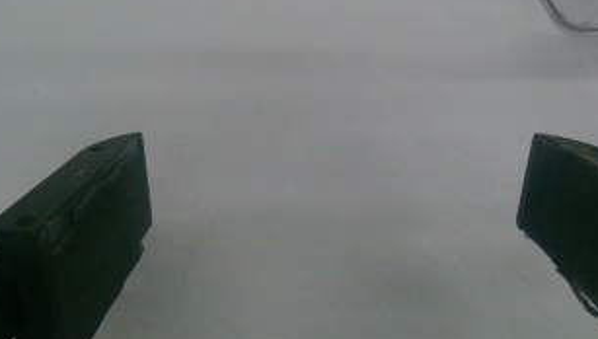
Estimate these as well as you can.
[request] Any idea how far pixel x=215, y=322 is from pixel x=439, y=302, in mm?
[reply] 59 mm
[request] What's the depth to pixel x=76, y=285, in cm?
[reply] 6.2 cm
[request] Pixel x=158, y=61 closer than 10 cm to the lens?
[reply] no
